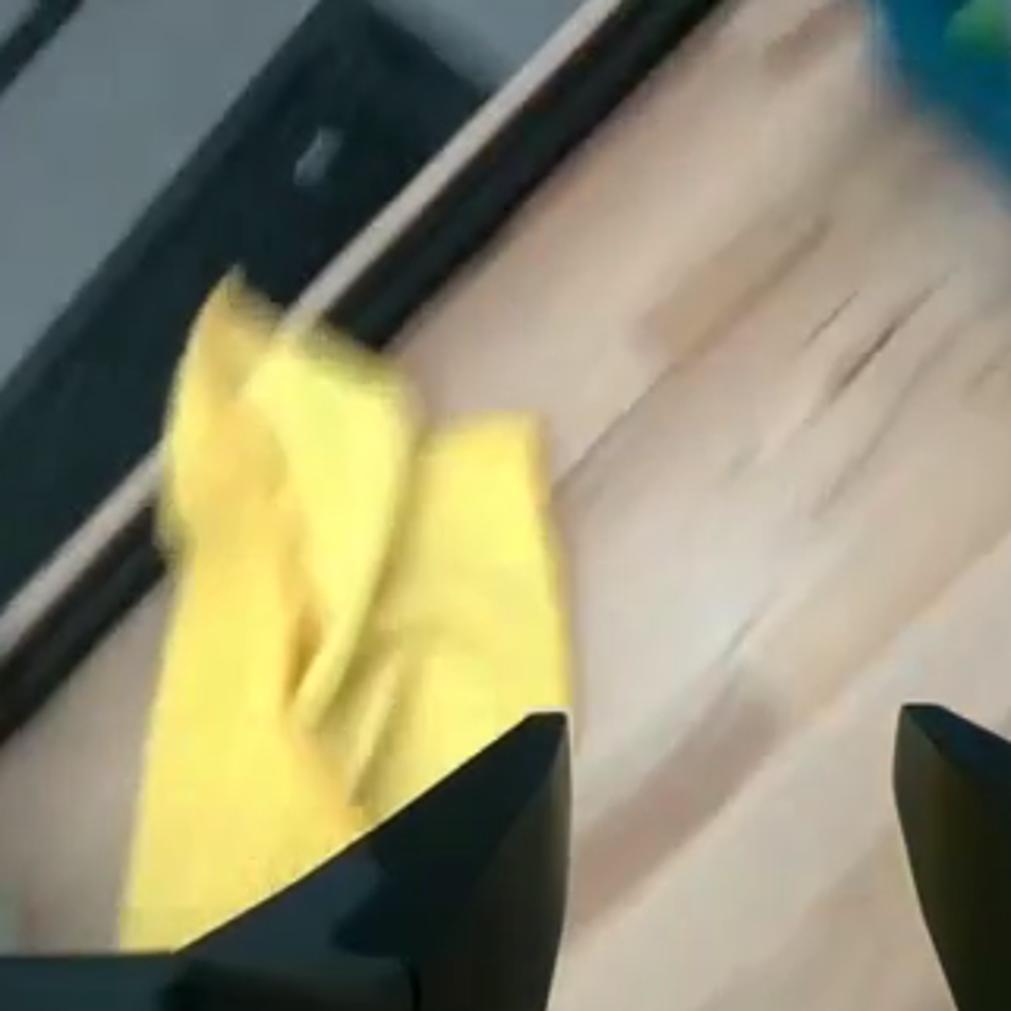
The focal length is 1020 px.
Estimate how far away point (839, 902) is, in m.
0.349
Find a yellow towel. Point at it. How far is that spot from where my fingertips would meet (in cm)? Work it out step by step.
Where the fingertips would meet: pixel (727, 756), depth ≈ 11.0 cm
Yellow towel: pixel (357, 631), depth ≈ 38.0 cm
Ahead = object depth - fingertip depth = 38.0 - 11.0 = 27.0 cm
Right of the fingertips ≈ -11.3 cm
Down from the fingertips ≈ 0.1 cm
Straight-line distance = √(ahead² + right² + down²) = √(27.0² + (-11.3)² + 0.1²) = 29.3 cm
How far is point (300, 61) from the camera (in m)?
0.758
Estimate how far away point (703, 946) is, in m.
0.357
